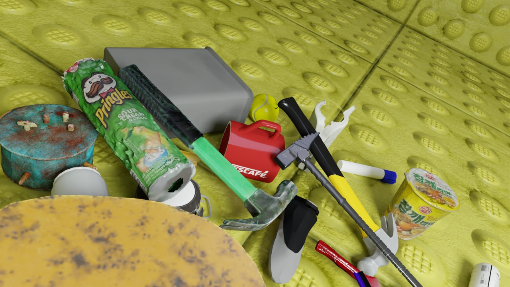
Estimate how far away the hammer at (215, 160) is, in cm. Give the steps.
Opposite edges: (118, 73), (290, 201)
Real span parallel to the image plane: about 31.8 cm
Apparent span = sqrt((290 - 118)^2 + (201 - 73)^2) = 214 px
Focal length: about 370 px
Depth = focal length * real span / apparent span = 370 * 31.8 / 214 = 55.0 cm
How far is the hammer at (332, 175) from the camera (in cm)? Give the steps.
Opposite edges: (289, 97), (375, 274)
Real span parallel to the image plane: about 33.7 cm
Apparent span = sqrt((375 - 289)^2 + (274 - 97)^2) = 197 px
Depth = focal length * real span / apparent span = 370 * 33.7 / 197 = 63.3 cm
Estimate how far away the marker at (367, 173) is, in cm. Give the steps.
Opposite edges: (337, 165), (396, 179)
Real span parallel to the image plane: about 12.8 cm
Apparent span = sqrt((396 - 337)^2 + (179 - 165)^2) = 61 px
Depth = focal length * real span / apparent span = 370 * 12.8 / 61 = 77.6 cm
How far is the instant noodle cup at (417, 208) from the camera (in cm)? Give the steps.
Opposite edges: (398, 236), (456, 195)
Real span parallel to the image plane: about 12.7 cm
Apparent span = sqrt((456 - 398)^2 + (236 - 195)^2) = 71 px
Depth = focal length * real span / apparent span = 370 * 12.7 / 71 = 66.2 cm
